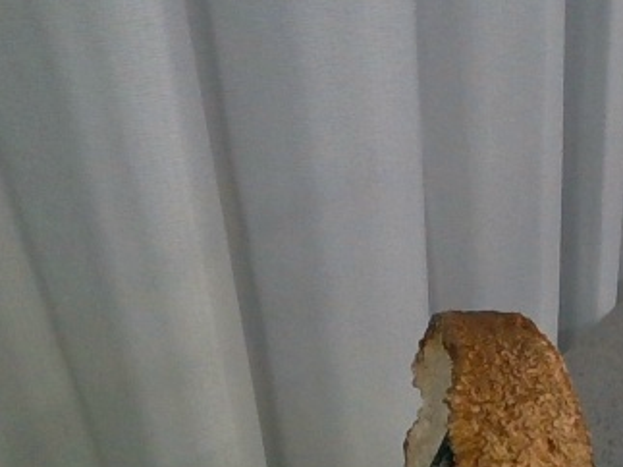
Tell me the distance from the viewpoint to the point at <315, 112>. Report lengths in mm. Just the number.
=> 418
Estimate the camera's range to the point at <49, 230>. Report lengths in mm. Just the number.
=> 381
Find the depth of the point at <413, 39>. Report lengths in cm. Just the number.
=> 40.9
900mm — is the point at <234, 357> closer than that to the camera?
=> Yes
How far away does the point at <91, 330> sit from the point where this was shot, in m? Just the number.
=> 0.398
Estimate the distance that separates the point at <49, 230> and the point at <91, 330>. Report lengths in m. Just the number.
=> 0.055
